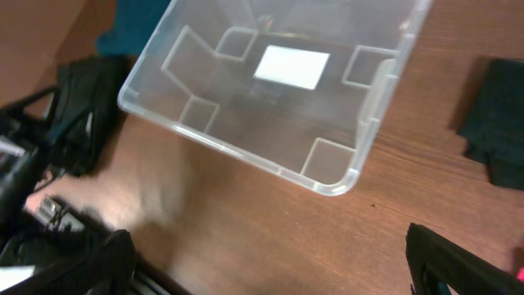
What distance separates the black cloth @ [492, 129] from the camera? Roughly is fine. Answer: Approx. 12 in
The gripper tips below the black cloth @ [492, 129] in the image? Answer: Yes
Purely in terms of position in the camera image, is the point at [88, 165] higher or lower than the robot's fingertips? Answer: Higher
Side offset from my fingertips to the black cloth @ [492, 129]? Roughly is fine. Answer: Right by 11 in
